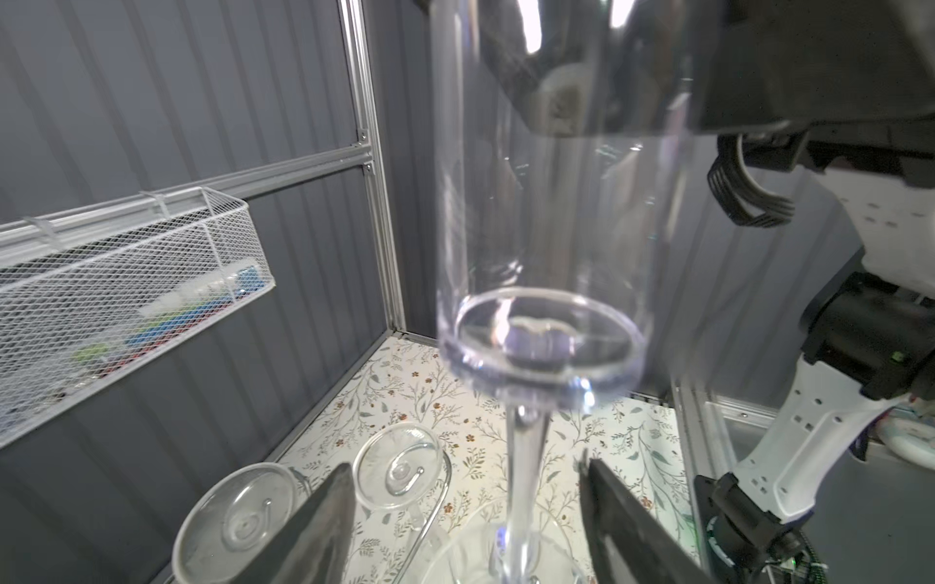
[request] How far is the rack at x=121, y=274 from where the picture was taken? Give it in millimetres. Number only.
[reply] 322
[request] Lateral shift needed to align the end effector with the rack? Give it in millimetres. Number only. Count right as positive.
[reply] -337
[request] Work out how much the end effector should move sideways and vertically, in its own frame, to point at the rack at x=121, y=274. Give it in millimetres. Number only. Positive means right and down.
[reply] -337, 42
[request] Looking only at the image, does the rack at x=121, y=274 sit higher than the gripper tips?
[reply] yes
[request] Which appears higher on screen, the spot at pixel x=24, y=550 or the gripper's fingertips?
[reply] the gripper's fingertips
